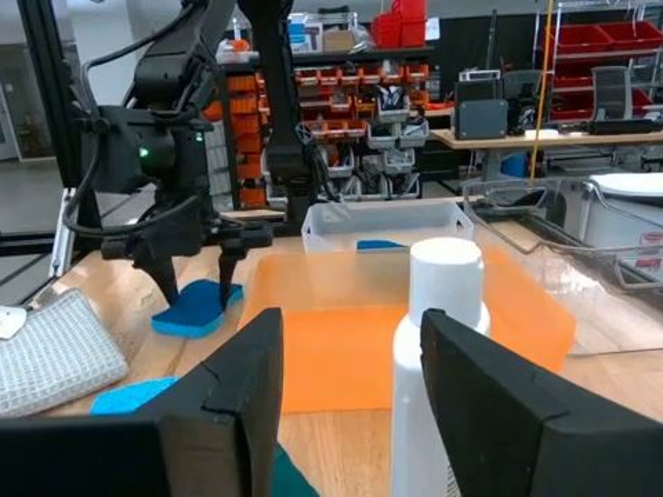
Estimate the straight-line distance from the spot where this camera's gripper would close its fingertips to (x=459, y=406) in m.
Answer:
0.032

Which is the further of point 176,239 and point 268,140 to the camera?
point 268,140

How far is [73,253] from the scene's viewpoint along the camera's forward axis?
27.74 inches

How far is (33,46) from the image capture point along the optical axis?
1.990 feet

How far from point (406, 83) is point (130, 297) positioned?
7.491ft

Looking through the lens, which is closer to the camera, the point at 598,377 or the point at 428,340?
the point at 428,340

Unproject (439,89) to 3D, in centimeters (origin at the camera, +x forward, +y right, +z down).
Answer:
(380.5, 90.6, -133.9)

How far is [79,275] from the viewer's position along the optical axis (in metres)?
0.626

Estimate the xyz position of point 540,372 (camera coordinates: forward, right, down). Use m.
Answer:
(0.075, 0.034, 0.020)

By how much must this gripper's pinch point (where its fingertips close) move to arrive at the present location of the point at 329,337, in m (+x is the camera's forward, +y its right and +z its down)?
(0.208, -0.009, 0.044)

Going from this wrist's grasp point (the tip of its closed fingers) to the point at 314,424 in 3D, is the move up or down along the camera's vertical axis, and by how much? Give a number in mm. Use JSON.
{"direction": "down", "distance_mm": 111}

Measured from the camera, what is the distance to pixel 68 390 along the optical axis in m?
0.358

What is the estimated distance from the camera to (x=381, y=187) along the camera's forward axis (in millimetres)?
2645

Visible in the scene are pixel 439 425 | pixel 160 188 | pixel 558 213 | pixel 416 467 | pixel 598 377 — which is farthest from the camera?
pixel 558 213

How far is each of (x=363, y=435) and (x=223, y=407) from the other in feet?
0.934

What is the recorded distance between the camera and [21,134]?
4.265m

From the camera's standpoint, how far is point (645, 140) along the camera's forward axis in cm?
227.0

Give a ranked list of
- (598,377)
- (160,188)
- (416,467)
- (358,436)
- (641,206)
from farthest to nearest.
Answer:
(641,206), (160,188), (598,377), (358,436), (416,467)

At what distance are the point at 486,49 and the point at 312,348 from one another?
3987 mm

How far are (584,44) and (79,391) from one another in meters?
4.106

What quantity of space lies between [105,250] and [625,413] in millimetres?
478

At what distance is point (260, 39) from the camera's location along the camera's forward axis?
618 mm

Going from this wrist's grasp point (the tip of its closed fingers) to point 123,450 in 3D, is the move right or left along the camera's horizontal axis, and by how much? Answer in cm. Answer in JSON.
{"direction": "left", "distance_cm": 2.3}

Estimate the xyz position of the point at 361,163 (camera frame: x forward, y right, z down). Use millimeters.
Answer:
(2627, 170, -493)

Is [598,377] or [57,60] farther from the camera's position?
[57,60]

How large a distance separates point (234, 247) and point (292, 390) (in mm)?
192

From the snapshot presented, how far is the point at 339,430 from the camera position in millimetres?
326
